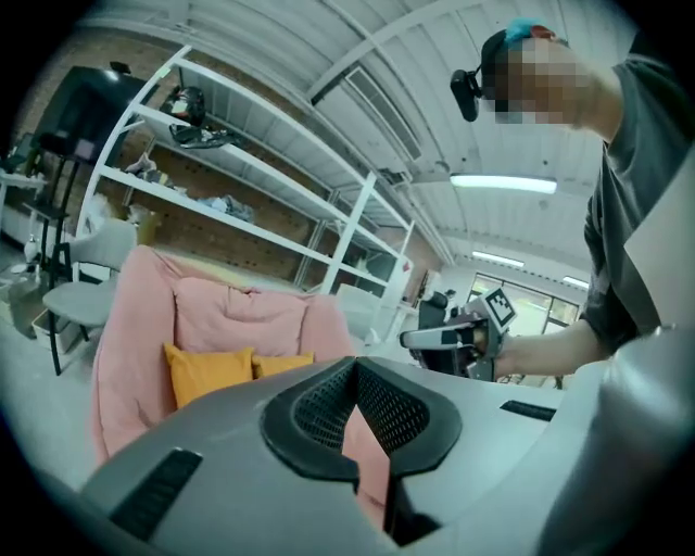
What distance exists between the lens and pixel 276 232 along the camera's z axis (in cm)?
171.8

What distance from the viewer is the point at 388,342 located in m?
2.940

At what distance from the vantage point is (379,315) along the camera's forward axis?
7.836 ft

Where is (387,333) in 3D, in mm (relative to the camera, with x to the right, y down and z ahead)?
(650, 1010, 2808)

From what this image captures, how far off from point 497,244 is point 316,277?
12.330 ft

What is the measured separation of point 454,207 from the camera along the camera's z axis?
279.3 cm

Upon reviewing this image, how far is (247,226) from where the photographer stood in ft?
3.222

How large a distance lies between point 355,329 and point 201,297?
1.450m

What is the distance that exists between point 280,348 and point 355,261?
1.635m

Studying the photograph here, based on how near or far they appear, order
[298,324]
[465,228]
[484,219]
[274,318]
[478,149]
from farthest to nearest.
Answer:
[465,228], [484,219], [478,149], [298,324], [274,318]

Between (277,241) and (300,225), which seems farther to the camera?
(300,225)

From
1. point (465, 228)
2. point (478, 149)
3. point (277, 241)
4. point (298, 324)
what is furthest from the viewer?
point (465, 228)

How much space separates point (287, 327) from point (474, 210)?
353.0 cm

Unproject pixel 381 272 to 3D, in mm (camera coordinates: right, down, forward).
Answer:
(471, -86, 2468)

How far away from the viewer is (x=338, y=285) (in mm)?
2482

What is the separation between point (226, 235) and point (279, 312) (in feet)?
4.952

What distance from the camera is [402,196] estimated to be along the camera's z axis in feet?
8.440

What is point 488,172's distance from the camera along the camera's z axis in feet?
5.167

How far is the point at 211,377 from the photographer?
21.5 cm

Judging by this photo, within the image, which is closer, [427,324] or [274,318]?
[274,318]

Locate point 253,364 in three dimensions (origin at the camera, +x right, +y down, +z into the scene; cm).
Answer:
(-21.3, 19.1, 30.4)

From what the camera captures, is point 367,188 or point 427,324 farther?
point 427,324

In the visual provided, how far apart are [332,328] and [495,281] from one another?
5.890 meters
